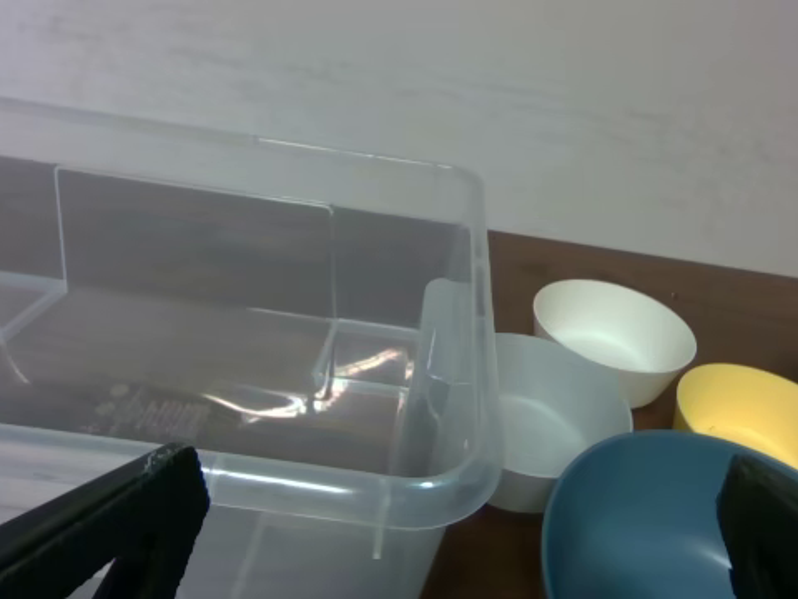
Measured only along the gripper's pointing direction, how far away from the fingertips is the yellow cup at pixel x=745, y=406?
23.7 centimetres
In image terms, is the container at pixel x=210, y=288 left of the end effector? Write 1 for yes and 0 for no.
1
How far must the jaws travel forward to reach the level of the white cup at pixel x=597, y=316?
33.6 centimetres
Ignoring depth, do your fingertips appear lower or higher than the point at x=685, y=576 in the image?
Higher
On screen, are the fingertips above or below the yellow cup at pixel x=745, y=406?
Below
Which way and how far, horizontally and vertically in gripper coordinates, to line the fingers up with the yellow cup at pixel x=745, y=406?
Right: 20.1 centimetres / down: 15.2 centimetres
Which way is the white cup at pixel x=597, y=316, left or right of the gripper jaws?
Right
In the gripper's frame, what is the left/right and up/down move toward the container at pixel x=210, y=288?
Left: 17.7 centimetres / down: 8.3 centimetres
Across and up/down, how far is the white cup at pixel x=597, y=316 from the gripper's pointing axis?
Right: 11.9 centimetres / down: 13.3 centimetres
